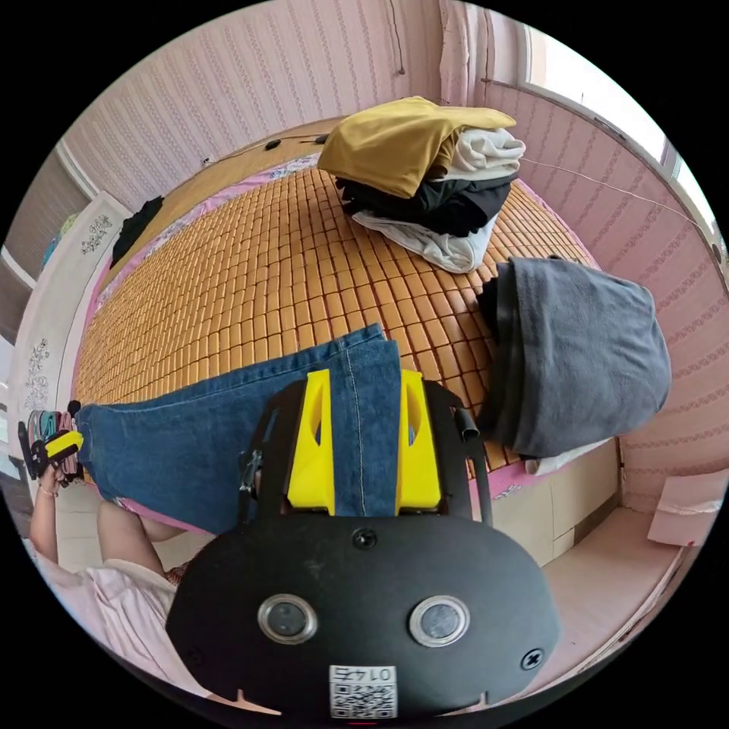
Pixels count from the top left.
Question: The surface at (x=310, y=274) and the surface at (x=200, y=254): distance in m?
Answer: roughly 0.361 m

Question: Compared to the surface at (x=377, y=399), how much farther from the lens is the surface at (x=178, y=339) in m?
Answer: roughly 0.086 m

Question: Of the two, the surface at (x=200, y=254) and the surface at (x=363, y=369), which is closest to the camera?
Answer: the surface at (x=363, y=369)

